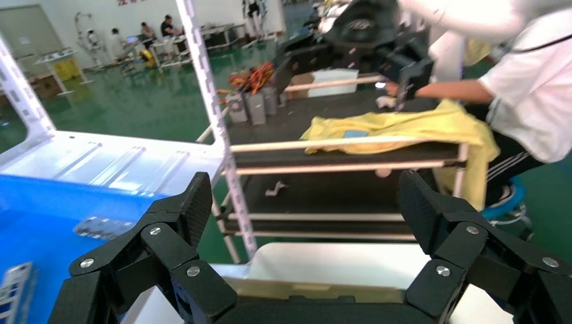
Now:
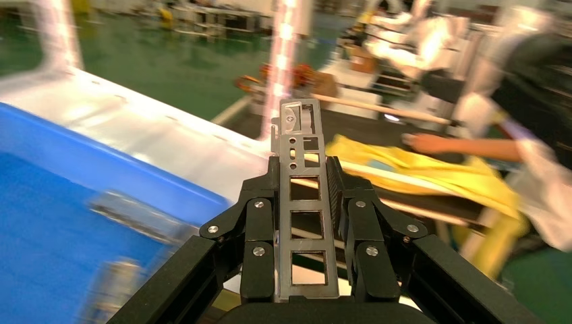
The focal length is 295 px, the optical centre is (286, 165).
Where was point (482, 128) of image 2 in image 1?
[458, 70]
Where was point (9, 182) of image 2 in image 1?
[16, 230]
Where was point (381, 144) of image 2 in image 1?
[358, 113]
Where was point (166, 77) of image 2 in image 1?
[163, 112]
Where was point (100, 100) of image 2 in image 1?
[79, 150]
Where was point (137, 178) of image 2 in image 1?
[104, 200]
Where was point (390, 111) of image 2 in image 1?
[364, 80]
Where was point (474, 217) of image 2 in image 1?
[452, 154]
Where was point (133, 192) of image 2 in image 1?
[106, 211]
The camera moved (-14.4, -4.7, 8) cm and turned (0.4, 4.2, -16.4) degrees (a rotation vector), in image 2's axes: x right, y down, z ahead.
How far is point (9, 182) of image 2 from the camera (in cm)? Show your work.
In image 1: (16, 230)
Lens distortion: small
Corrected for the turn = (16, 230) rotated by (-0.4, -4.2, 16.4) degrees = (-35, 149)
Shift in x = -35 - 9 = -44 px
Pixels from centre = -35 - 286 = -321 px
Depth = (focal length * move right - pixels from centre * move ahead) / shift = (295 * (-14.4) - (-321) * 8) / (-44) = (-4248 - (-2568)) / (-44) = -1680 / (-44) = 38.2 cm
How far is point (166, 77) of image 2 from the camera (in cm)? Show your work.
In image 1: (163, 112)
Lens distortion: small
Corrected for the turn = (163, 112) rotated by (-0.4, -4.2, 16.4) degrees = (158, 76)
Shift in x = 158 - 166 = -8 px, too small to triangulate
Depth: about 414.3 cm
